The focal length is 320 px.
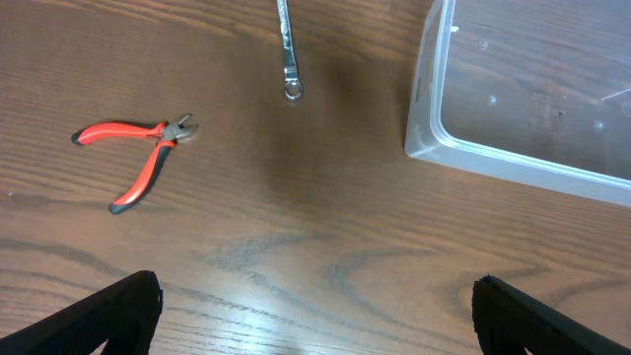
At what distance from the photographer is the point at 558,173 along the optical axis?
0.232 metres

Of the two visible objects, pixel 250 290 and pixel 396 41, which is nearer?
pixel 250 290

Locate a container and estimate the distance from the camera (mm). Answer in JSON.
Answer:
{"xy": [532, 99], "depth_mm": 335}

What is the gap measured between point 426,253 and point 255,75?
0.794ft

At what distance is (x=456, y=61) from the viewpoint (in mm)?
335

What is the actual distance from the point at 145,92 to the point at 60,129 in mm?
85

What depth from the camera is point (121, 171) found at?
0.298 m

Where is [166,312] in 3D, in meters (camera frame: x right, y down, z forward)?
(-0.135, 0.120, 0.283)

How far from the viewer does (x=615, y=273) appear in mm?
316

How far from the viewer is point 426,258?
12.03 inches

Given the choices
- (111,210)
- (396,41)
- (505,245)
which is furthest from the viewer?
(396,41)

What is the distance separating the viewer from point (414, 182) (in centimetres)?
31.5

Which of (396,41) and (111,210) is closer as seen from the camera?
(111,210)

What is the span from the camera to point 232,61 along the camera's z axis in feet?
1.053

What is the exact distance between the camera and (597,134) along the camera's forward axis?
0.334m

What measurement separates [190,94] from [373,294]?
0.260 m

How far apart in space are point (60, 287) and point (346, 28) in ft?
1.201

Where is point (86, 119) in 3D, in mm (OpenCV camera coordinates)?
(-221, -56, 302)
